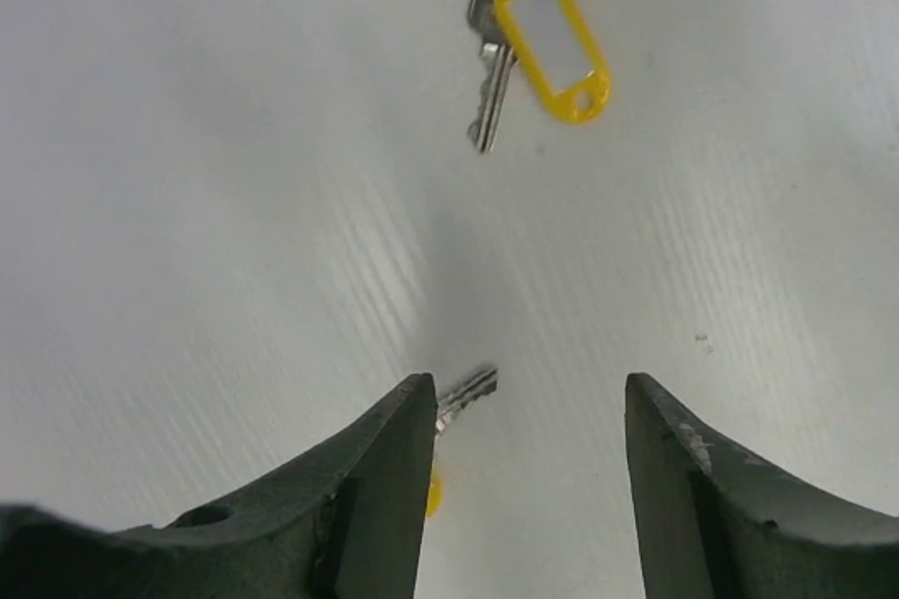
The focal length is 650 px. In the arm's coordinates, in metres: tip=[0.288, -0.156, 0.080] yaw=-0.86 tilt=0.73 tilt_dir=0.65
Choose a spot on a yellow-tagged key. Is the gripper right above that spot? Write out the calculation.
Yellow-tagged key: pixel (539, 19)
Going straight down, the gripper lands at: (518, 331)
Gap right in the image ≈ 0.006 m
Gap up in the image ≈ 0.096 m
Image right, in the arm's axes = (cos(yaw), sin(yaw)) = (cos(-0.86), sin(-0.86)) = (0.652, -0.758)
Image up, in the arm's axes = (-sin(yaw), cos(yaw)) = (0.758, 0.652)
Move = gap right × image right + gap up × image up = 0.006 × (0.652, -0.758) + 0.096 × (0.758, 0.652) = (0.077, 0.058) m
Goal = tip + move = (0.288, -0.156) + (0.077, 0.058) = (0.365, -0.098) m
Distance to move = √(0.077² + 0.058²) = 0.096 m
Lined up (within 0.02 m)? 0.096 ≥ 0.02, so no
